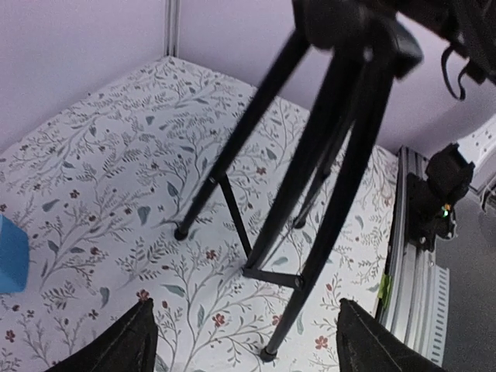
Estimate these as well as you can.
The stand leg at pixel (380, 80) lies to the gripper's right.
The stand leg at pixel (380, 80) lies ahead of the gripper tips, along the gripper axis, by 4.3cm.
